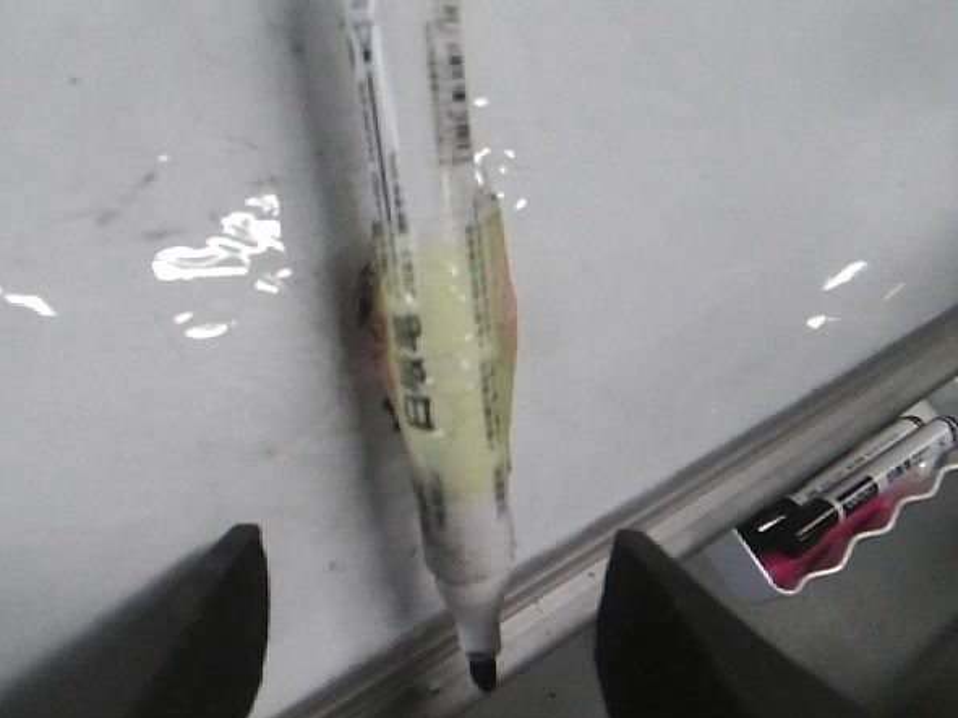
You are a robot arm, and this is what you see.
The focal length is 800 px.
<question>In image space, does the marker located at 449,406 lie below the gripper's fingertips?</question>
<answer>No</answer>
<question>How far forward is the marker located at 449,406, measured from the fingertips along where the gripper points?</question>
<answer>Around 1.4 cm</answer>
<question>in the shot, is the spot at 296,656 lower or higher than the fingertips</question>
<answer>Lower</answer>
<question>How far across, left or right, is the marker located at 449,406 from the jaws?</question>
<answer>Right by 0.2 cm</answer>
